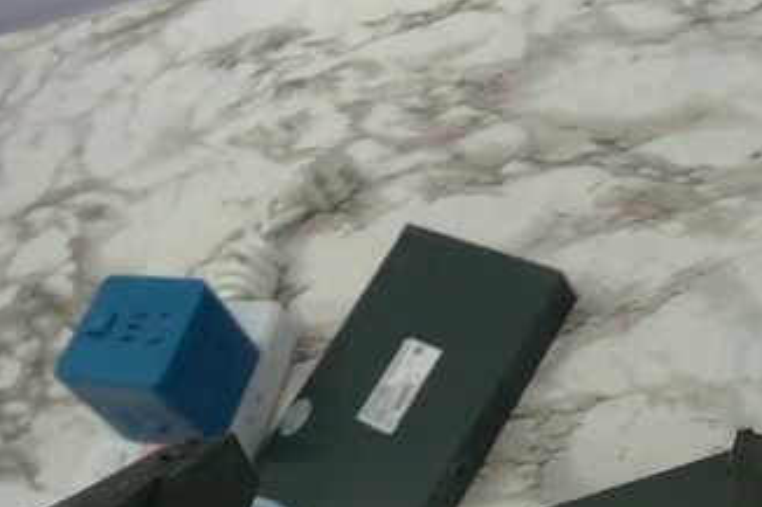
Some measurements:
How wide should I open the fingers to get around the blue plug? -> Roughly 79mm
